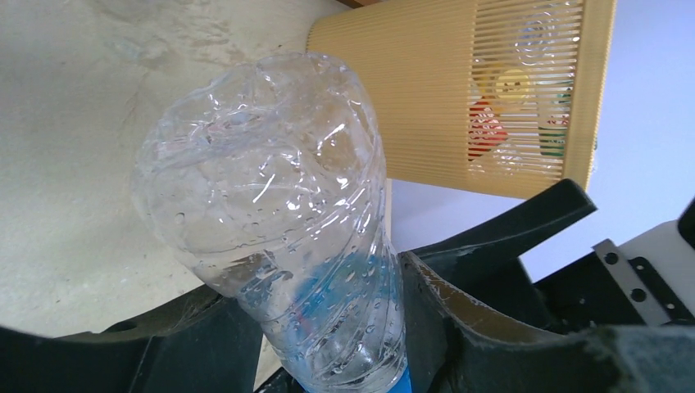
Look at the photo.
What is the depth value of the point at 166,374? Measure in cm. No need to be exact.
6 cm
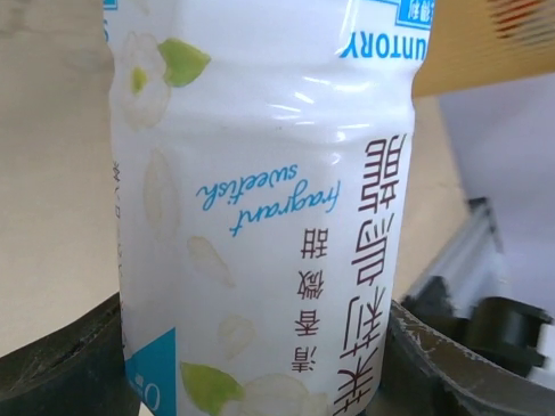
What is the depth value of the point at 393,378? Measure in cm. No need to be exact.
10 cm
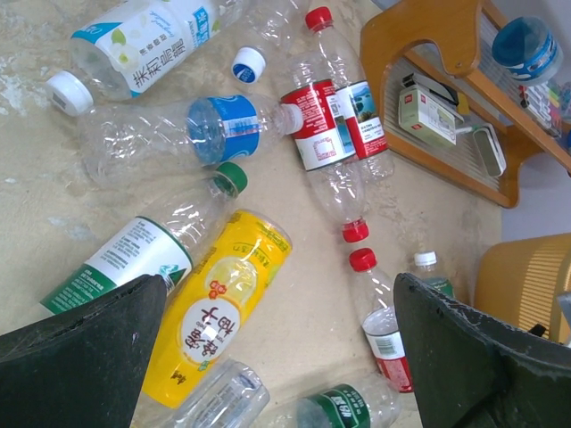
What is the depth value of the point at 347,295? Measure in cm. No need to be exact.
50 cm
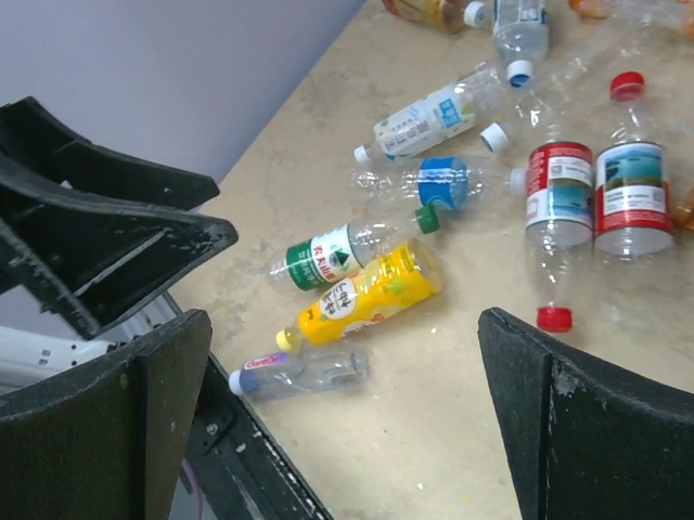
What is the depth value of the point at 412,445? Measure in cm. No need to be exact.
50 cm
